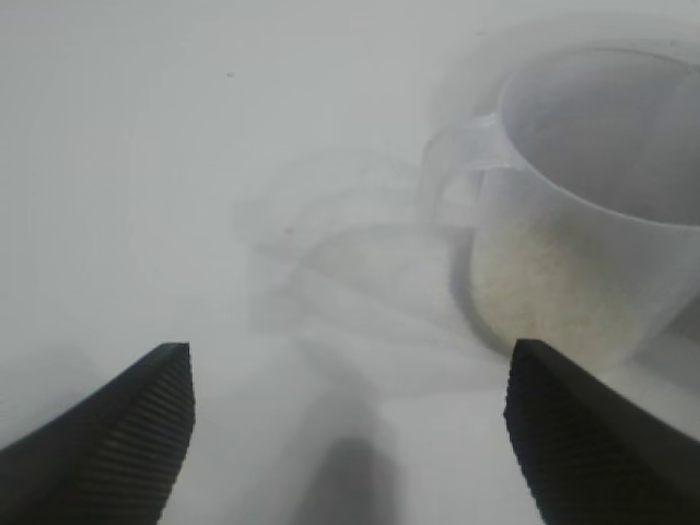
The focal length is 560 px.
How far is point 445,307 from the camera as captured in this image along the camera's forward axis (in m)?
0.205

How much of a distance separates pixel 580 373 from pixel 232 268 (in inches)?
5.71

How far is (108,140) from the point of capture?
0.266 m

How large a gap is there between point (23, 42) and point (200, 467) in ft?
0.898

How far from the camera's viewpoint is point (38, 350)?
196 mm

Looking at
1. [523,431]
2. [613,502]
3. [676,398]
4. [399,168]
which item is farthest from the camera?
[399,168]

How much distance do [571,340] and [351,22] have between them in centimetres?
23.6

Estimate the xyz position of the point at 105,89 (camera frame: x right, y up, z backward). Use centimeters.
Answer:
(-12.9, 8.2, -29.2)

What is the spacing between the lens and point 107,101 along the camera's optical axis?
11.23 inches

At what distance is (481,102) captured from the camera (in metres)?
0.284

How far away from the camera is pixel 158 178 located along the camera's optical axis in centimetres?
25.0

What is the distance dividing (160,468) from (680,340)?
17.1cm

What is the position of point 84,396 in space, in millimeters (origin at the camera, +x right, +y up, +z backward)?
(-88, -48, -185)

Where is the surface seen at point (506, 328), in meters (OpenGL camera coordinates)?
(0.050, -0.027, -0.190)

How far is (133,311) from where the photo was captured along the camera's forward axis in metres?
0.206

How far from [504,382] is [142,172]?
0.578 ft

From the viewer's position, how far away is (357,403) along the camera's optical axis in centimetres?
18.2

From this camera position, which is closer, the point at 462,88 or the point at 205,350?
the point at 205,350

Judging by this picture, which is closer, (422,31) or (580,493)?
(580,493)

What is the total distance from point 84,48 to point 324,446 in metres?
0.263

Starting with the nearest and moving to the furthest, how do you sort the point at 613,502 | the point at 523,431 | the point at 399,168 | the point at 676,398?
the point at 613,502, the point at 523,431, the point at 676,398, the point at 399,168

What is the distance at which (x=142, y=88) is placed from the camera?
0.961 ft

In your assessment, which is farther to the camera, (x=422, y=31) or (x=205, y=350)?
(x=422, y=31)
